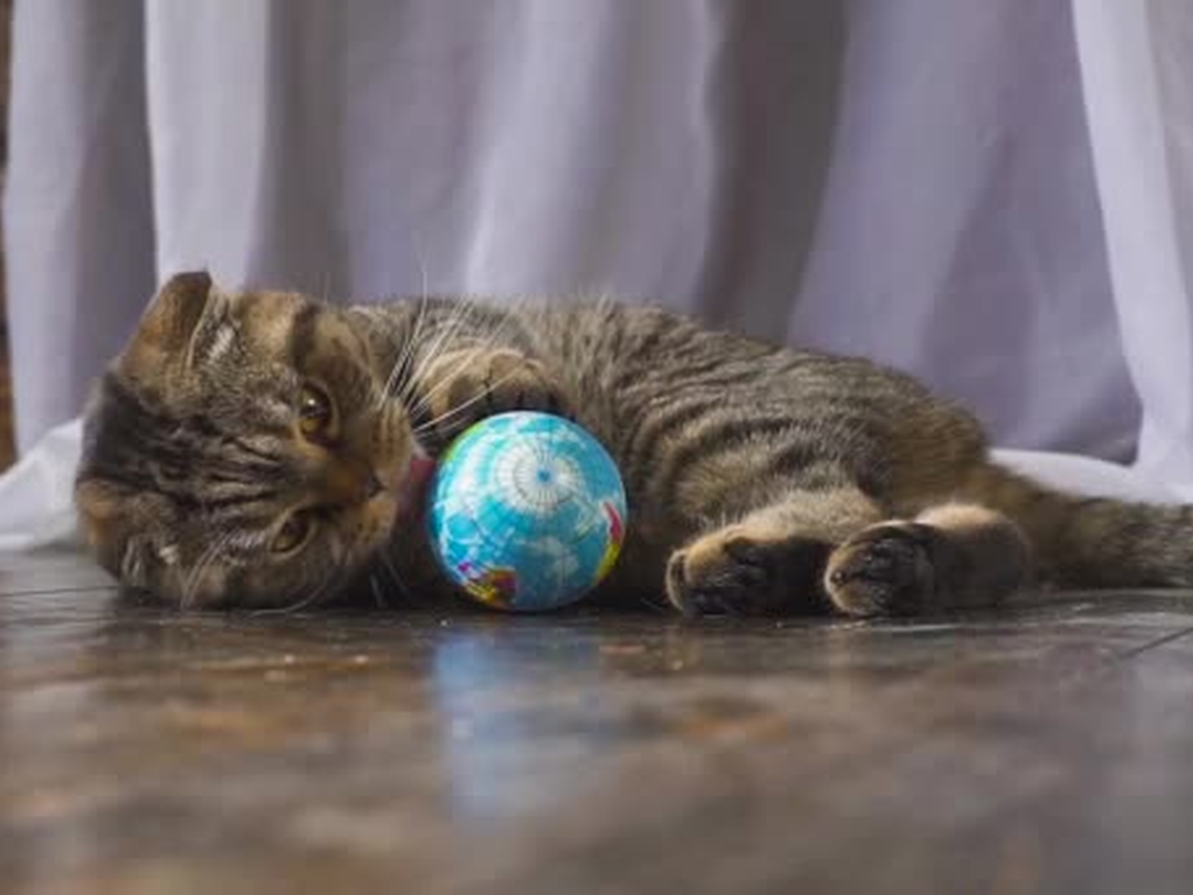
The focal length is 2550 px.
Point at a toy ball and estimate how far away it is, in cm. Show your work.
Location: (527, 511)
Edge pixels: (430, 508), (626, 516)
Size in pixels = √((626 − 430)² + (516 − 508)²) = 196 px
Real size ≈ 6.3 cm
Depth = focal length × real size ÷ size in pixels = 2550 × 6.3 ÷ 196 = 82.0 cm
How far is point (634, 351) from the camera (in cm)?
97.7
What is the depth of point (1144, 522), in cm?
93.1
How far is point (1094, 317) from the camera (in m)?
1.181
